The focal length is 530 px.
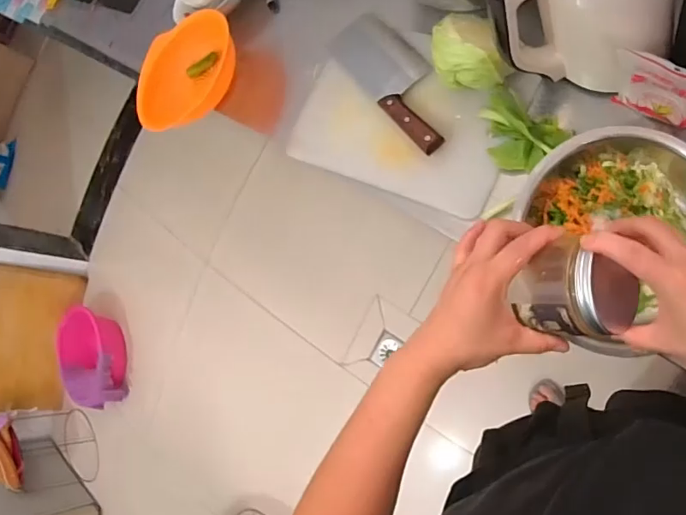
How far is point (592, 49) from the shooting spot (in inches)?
21.92

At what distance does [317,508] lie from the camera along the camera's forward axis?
1.266 feet

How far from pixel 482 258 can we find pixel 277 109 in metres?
0.59

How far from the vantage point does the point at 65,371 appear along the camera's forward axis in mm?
2192

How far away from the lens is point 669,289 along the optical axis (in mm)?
317

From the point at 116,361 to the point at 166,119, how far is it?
142.7 centimetres

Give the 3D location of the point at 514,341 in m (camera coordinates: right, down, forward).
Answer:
(0.138, 0.068, 0.406)

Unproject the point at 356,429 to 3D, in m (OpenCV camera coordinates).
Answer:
(0.006, 0.134, 0.405)

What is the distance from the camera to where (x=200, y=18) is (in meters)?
0.95

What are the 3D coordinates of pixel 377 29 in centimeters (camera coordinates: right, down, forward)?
(3.3, -38.6, 84.6)

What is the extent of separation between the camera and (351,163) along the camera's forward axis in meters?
0.77

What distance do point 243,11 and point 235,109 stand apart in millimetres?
233

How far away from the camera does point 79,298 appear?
254.8cm

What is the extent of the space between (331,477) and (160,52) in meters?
0.88

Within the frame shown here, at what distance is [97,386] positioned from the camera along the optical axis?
6.906ft

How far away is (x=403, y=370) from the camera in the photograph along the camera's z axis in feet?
1.31
